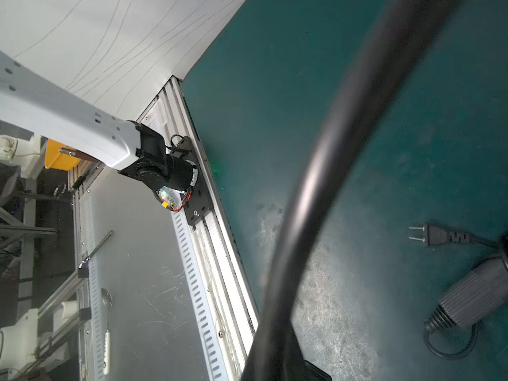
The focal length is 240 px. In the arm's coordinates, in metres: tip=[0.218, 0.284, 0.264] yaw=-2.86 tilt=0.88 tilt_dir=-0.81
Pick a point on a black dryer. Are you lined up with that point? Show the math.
Black dryer: at (494, 281)
Where the gripper would land if it went straight down: (368, 293)
Offset right in the image ~ 0.119 m
Offset up in the image ~ 0.016 m
Image right, in the arm's axes = (cos(yaw), sin(yaw)) = (cos(-2.86), sin(-2.86)) = (-0.961, -0.278)
Image up, in the arm's axes = (-sin(yaw), cos(yaw)) = (0.278, -0.961)
Move = offset right * image right + offset up * image up = 0.119 * (-0.961, -0.278) + 0.016 * (0.278, -0.961) = (-0.110, -0.048) m
Target = tip + move = (0.218, 0.284) + (-0.110, -0.048) = (0.108, 0.236) m
Length of the move = sqrt((-0.110)**2 + (-0.048)**2) = 0.120 m
Lined up (within 0.02 m)? 0.120 >= 0.02, so no
